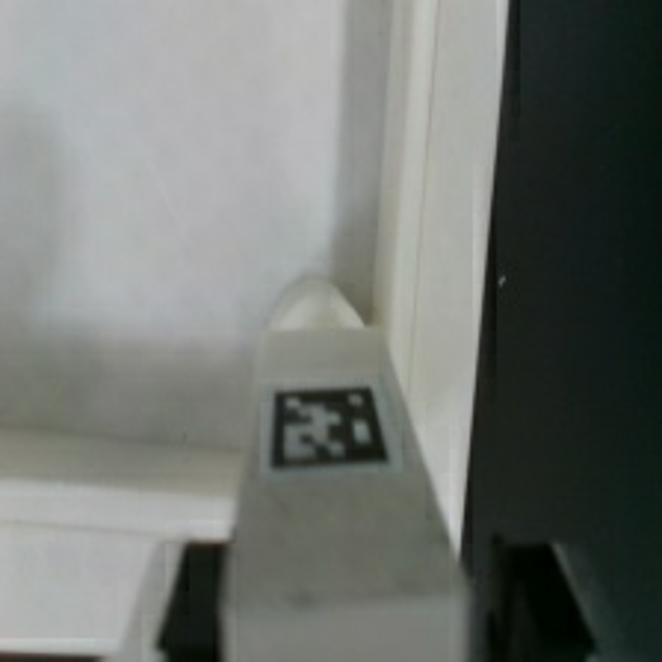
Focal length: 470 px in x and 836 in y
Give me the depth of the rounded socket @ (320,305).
13.4 centimeters
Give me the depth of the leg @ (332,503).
7.7 centimeters
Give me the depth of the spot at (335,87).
15.4 centimeters
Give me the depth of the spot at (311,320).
13.1 centimeters
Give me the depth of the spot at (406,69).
13.5 centimeters
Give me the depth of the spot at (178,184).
14.8 centimeters
